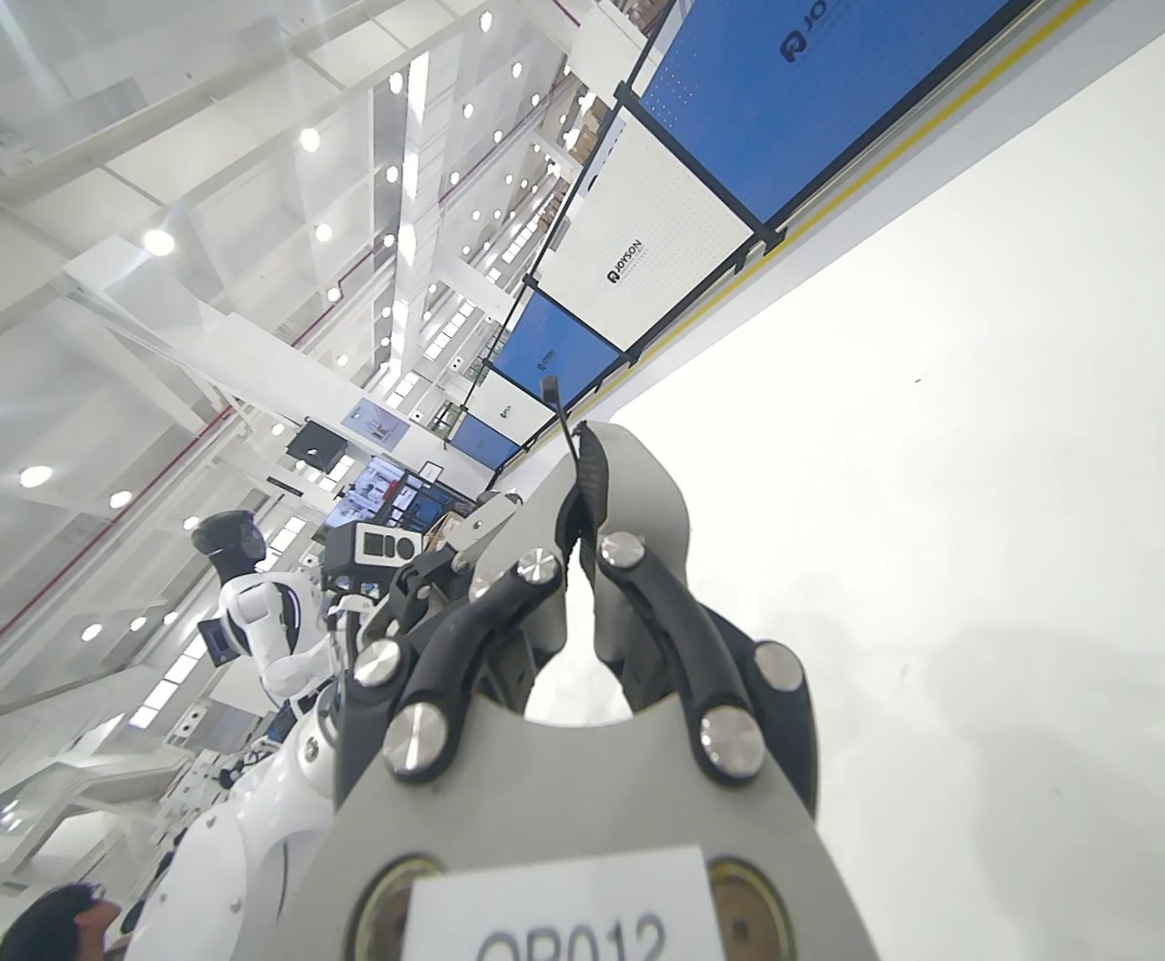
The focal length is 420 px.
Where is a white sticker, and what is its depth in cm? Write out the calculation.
Location: (624, 905)
Opposite edges: (410, 903), (712, 903)
Size in pixels = 712 - 410 = 302 px
Physical size ≈ 3.3 cm
Distance = focal length * physical size / size in pixels = 420 * 3.3 / 302 = 4.6 cm
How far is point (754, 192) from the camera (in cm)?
205.2
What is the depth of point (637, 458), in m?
0.105
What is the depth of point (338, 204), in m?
4.798
